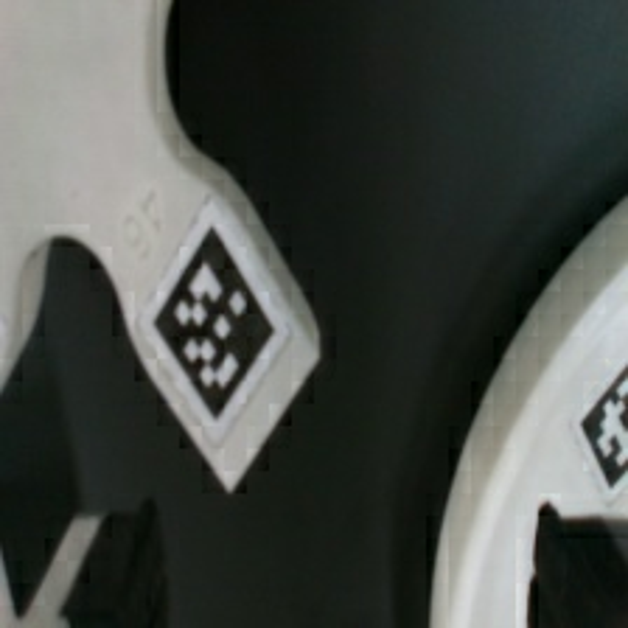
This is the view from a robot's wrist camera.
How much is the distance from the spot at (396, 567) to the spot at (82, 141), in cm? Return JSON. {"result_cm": 12.7}
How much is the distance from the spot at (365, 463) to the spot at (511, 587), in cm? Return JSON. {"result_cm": 5.8}
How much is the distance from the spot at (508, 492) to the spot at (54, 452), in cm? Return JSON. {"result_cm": 14.8}
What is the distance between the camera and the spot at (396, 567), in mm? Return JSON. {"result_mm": 162}
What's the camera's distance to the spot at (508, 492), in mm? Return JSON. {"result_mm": 135}
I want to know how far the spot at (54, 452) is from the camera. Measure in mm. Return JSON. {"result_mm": 151}
